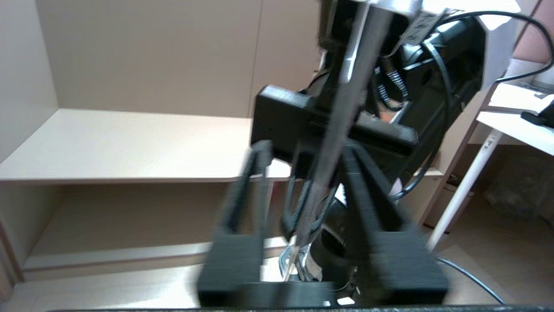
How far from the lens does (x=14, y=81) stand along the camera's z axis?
0.794m

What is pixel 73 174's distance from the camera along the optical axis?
81.8 centimetres

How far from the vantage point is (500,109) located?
109.2 centimetres

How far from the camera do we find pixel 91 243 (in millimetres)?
1062

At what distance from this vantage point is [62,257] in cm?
99.2

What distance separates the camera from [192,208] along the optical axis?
132.3 cm

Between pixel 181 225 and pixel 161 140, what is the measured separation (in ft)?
1.308

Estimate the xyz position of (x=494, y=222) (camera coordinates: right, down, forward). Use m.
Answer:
(1.367, 0.403, 1.766)

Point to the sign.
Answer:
(346, 95)

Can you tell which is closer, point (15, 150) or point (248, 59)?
point (15, 150)

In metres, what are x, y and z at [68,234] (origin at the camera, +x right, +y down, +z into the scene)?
(-0.804, 0.290, 1.068)

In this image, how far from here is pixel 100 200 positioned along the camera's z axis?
1.223 m

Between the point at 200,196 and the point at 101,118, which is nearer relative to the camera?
the point at 101,118

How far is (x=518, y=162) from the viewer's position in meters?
1.770

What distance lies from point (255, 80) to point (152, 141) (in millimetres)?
497

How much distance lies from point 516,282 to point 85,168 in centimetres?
192.3

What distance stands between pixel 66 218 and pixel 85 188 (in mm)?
178

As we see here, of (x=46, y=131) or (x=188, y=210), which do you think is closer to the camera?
(x=46, y=131)
